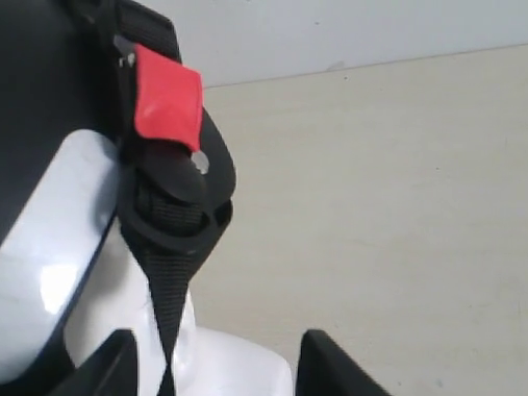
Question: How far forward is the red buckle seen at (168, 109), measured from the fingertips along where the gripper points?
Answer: Around 52 millimeters forward.

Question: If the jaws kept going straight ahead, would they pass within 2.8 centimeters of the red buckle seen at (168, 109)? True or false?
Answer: false

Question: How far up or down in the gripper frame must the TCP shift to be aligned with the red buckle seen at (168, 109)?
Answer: Move 52 millimeters up.

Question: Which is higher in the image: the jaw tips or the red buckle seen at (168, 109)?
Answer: In the image, the red buckle seen at (168, 109) appears higher than the jaw tips.

